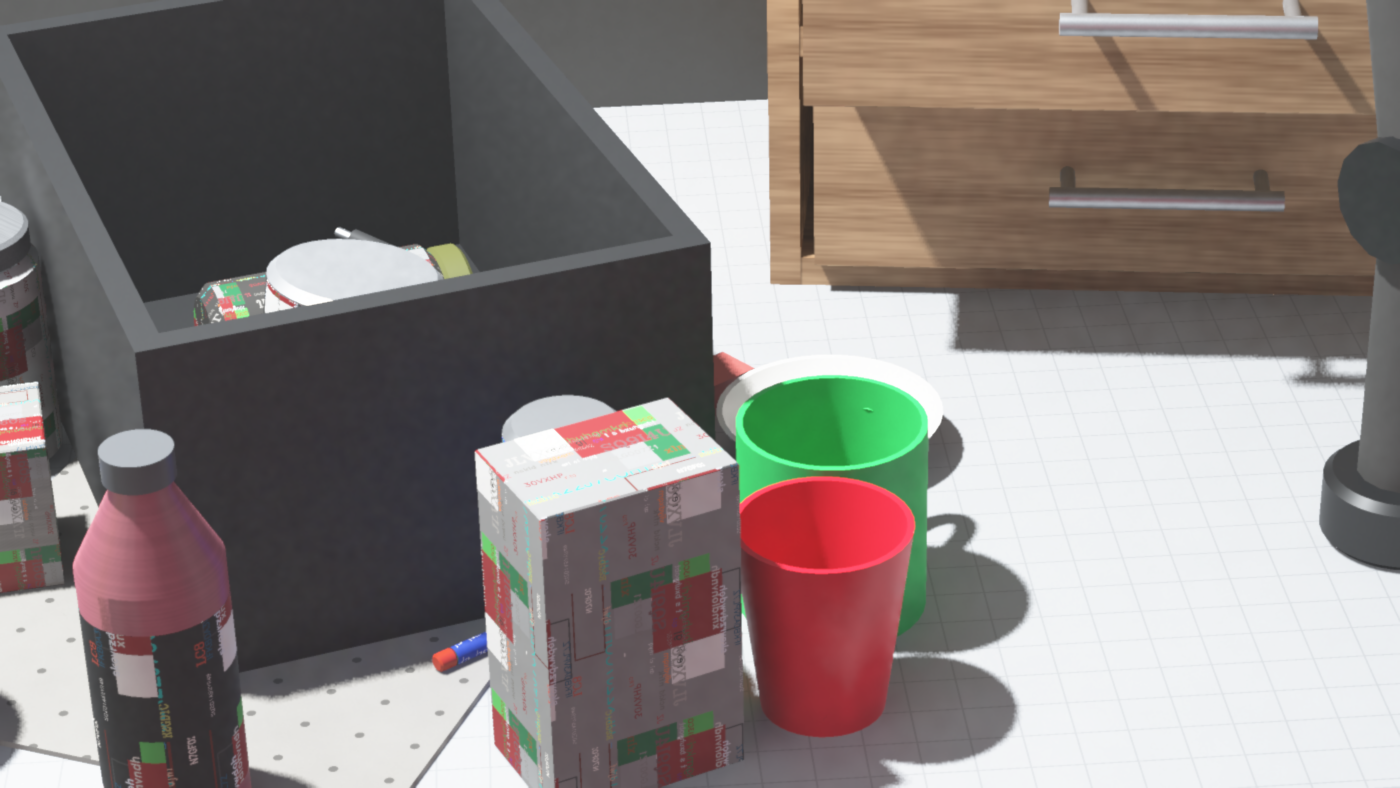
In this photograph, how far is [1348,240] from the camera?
1.72 metres

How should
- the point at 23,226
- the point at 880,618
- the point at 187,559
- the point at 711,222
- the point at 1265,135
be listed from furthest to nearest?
1. the point at 711,222
2. the point at 1265,135
3. the point at 23,226
4. the point at 880,618
5. the point at 187,559

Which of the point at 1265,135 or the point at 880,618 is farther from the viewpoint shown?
the point at 1265,135

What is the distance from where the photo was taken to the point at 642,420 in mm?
1350

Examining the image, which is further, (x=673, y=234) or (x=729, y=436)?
(x=729, y=436)

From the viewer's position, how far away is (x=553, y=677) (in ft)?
4.33

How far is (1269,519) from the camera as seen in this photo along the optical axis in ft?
5.10

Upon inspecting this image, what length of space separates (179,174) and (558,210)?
0.798 ft

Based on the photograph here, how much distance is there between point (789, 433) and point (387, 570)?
0.20 meters

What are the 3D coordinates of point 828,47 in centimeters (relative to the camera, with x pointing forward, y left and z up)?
(159.6, -6.3, 17.1)

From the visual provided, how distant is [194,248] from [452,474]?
14.64 inches

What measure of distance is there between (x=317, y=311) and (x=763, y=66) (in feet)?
2.13

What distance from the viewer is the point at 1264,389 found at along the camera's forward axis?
166.5 cm

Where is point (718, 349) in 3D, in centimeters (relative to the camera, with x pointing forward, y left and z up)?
(171.5, -1.0, 2.4)

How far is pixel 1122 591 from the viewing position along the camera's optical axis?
59.12 inches

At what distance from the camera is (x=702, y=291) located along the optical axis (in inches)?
57.08

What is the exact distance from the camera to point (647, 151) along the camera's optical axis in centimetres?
193.4
